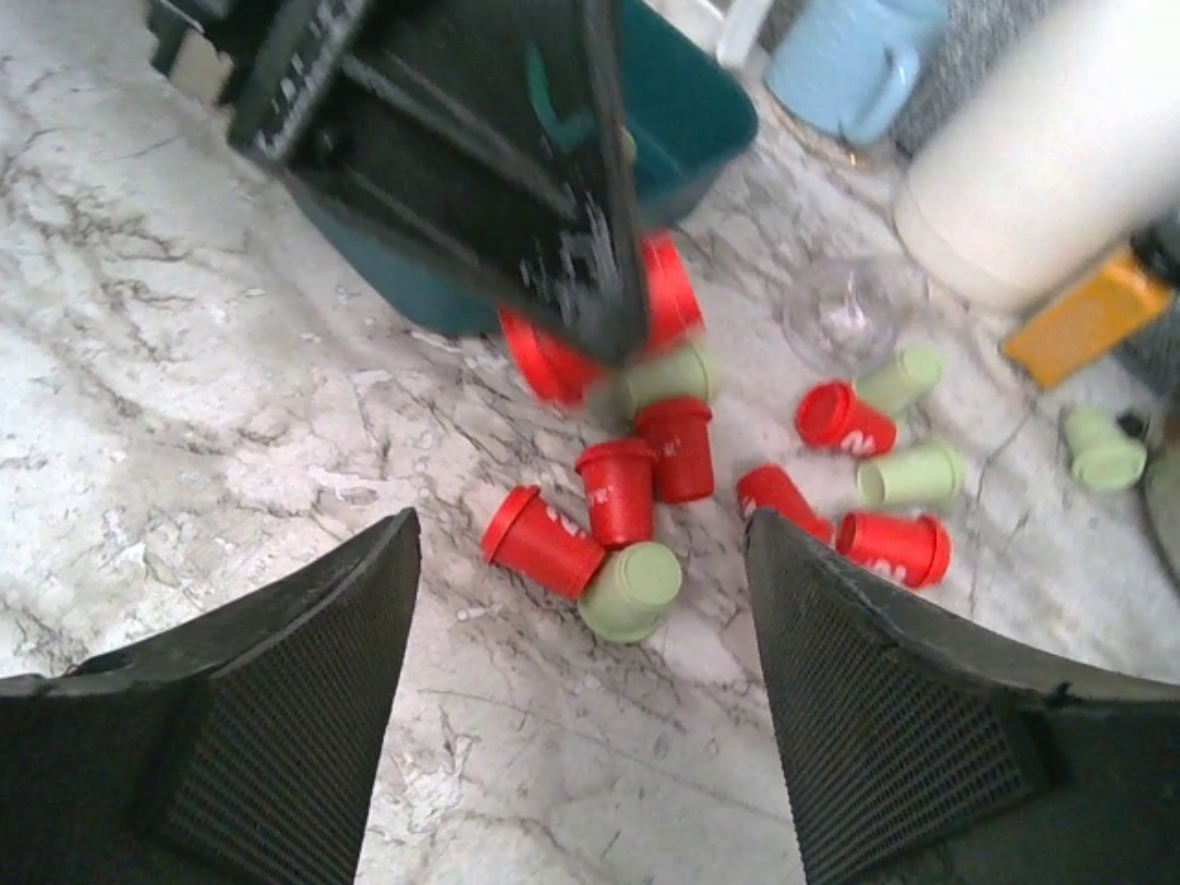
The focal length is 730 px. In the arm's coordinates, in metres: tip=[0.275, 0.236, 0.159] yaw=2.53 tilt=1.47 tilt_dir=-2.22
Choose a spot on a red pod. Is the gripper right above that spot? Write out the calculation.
Red pod: pixel (530, 539)
Going straight down, the gripper lands at: (468, 707)
Gap right in the image ≈ 0.014 m
Gap up in the image ≈ 0.055 m
Image right, in the arm's axes = (cos(yaw), sin(yaw)) = (cos(2.53), sin(2.53)) = (-0.819, 0.574)
Image up, in the arm's axes = (-sin(yaw), cos(yaw)) = (-0.574, -0.819)
Move = gap right * image right + gap up * image up = 0.014 * (-0.819, 0.574) + 0.055 * (-0.574, -0.819) = (-0.043, -0.037) m
New position = tip + move = (0.275, 0.236) + (-0.043, -0.037) = (0.232, 0.199) m
Length of the move = sqrt((-0.043)^2 + (-0.037)^2) = 0.057 m
Lined up (within 0.02 m)? 0.057 >= 0.02, so no
